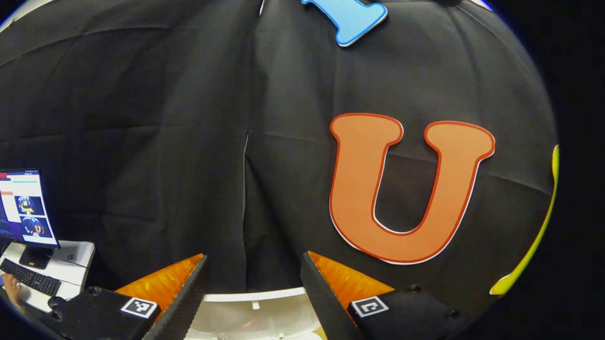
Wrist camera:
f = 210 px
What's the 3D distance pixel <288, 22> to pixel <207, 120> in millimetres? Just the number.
402

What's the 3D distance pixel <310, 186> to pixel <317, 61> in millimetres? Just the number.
326

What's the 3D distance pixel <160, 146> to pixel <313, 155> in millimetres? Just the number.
405

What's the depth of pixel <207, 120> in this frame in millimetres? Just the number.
498

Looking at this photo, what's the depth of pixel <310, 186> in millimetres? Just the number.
438

